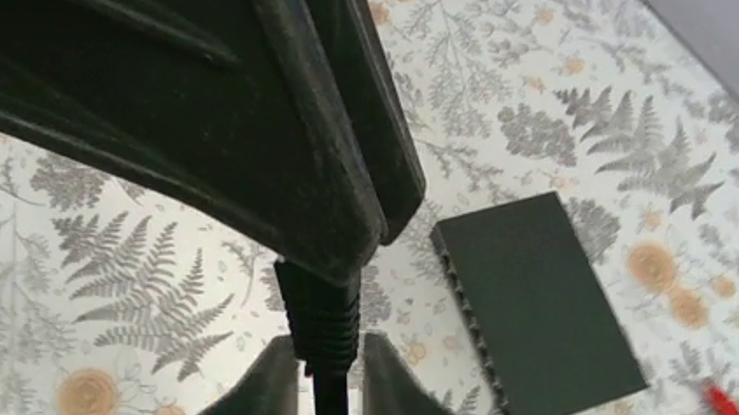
If the red plug were nudged toward the picture's centre line, which way would it travel, left or right?
Answer:
Left
Turned upside down, would this picture show the red plug on the gripper's left?
Answer:
Yes
If the image is split into two equal columns numbered 0 and 1 from the right, which holds the black notebook, column 1 or column 0?
Answer:
Column 0
With scissors working down from the picture's top, which of the red plug or the black notebook do they reach first?
Answer:
The black notebook
If this photo were printed on thin paper and viewed from the back against a light, which side would the black notebook be on, left or right?
Answer:
Left
